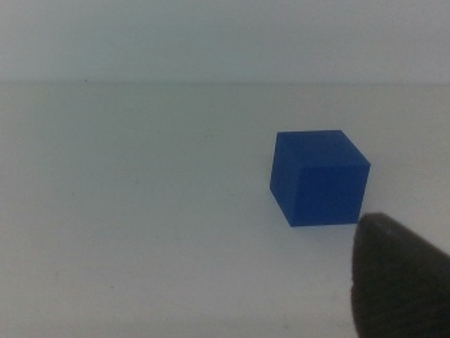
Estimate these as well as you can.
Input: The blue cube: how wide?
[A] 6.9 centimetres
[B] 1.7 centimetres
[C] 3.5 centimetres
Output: A
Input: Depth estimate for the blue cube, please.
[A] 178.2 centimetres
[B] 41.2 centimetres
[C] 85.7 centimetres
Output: B
